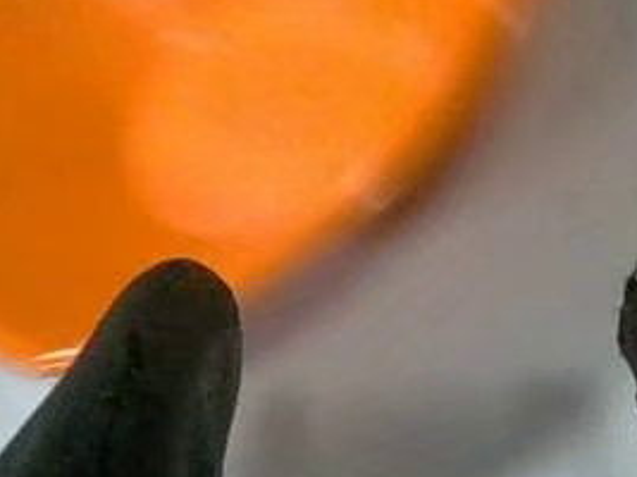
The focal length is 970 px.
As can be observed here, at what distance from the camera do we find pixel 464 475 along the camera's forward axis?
0.190 metres

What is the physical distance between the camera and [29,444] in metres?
0.071

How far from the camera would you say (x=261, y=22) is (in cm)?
27.3

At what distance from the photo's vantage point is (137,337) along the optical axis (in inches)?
3.26

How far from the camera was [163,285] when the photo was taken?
0.302ft

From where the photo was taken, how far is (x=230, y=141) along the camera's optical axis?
264 millimetres

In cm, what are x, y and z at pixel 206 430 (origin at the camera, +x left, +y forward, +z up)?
(0.9, 8.2, -1.6)

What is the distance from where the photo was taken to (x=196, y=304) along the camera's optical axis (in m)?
0.089

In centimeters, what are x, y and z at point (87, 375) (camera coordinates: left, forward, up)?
(1.9, 7.9, -1.1)

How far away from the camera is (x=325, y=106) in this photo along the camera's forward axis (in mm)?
252

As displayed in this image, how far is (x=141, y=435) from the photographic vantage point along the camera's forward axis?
0.237ft
